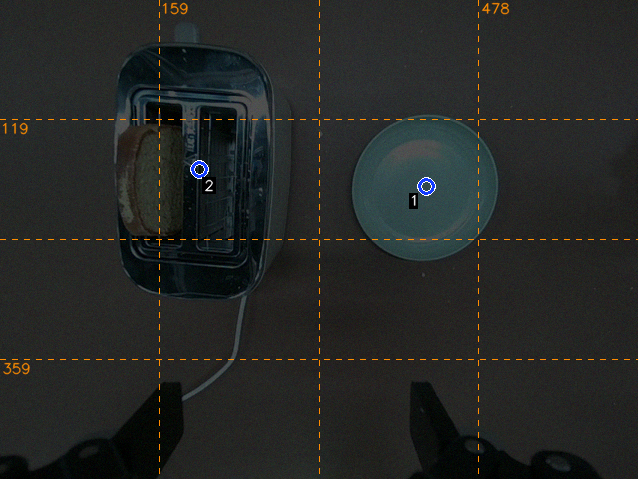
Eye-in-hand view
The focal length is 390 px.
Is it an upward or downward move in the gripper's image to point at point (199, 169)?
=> Up
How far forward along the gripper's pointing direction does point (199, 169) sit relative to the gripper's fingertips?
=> ~22.3cm
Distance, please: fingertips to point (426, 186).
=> ~43.3cm
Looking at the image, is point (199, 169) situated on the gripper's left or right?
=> Left
